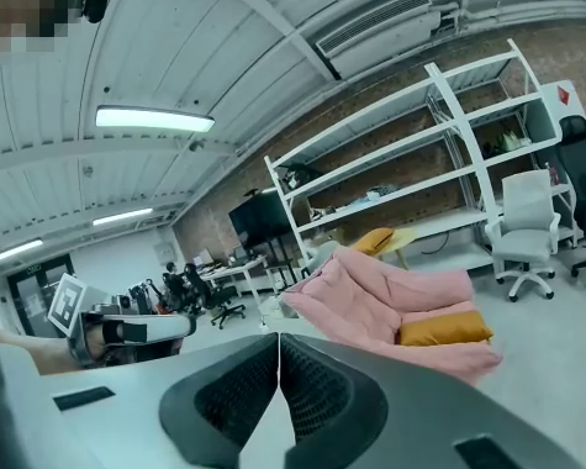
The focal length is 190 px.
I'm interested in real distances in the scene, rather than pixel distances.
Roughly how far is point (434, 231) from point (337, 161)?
1540 millimetres

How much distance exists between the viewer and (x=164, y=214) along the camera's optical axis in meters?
4.439

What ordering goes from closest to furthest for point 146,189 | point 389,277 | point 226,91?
1. point 389,277
2. point 226,91
3. point 146,189

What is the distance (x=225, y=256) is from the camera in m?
4.214

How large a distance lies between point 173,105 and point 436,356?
114.80 inches

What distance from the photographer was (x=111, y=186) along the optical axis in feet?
7.889

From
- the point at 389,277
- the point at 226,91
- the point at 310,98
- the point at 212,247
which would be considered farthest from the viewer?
the point at 212,247

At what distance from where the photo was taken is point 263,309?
2.676 meters

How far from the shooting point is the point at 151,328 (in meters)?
0.161

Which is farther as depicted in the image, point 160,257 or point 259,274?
point 160,257

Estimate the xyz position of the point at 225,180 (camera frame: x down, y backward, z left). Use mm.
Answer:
(-1139, -3694, 1406)

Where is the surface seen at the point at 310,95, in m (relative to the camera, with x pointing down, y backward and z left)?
(-1.945, -2.304, -0.263)

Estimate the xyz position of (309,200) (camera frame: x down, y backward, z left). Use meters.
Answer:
(-0.521, -2.842, -0.247)

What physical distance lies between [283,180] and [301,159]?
0.555m

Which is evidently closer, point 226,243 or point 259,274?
point 259,274

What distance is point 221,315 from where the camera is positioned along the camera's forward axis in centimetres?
285.2

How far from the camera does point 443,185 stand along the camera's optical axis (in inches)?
74.42

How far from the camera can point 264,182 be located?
3.187m

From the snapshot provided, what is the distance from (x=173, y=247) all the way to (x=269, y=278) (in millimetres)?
3660

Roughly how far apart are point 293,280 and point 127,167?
3331 millimetres

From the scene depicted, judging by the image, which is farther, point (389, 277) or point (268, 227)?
point (268, 227)

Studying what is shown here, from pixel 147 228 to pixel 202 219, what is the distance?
1972 mm

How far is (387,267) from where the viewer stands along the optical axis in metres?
0.977
